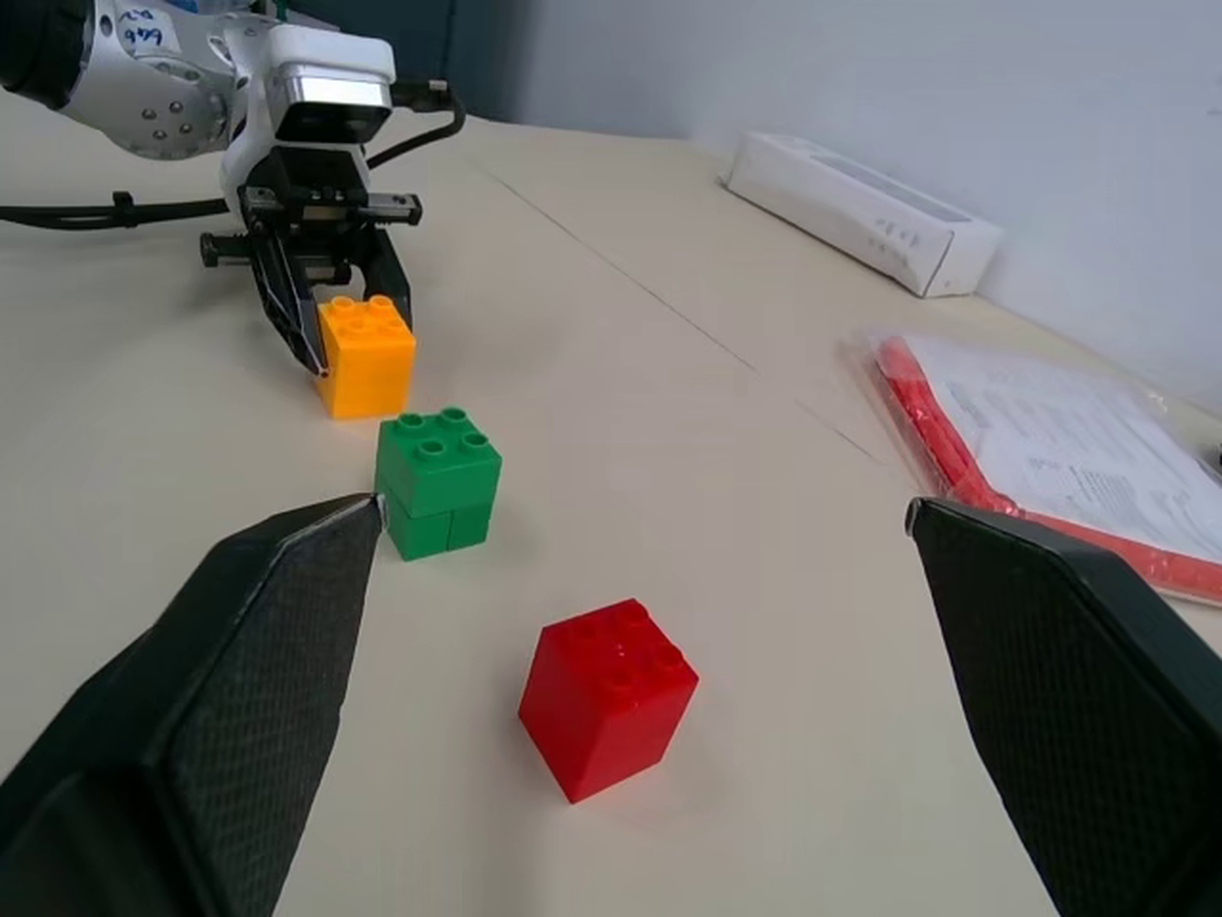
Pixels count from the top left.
Prompt: Check whether the width of the green cube located at x=440, y=463 is under 8.8 centimeters. (Y/N)
Response: Y

Prompt: How far should the jaws open to grab the orange-yellow cube located at x=367, y=335?
Response: 3.3 centimeters

Prompt: How far is the red cube located at x=608, y=686 from where the picture was taken?
Response: 18.4 centimeters

Prompt: Where along the depth axis is the orange-yellow cube located at x=367, y=335, counting from the camera?
Response: 29.9 centimeters

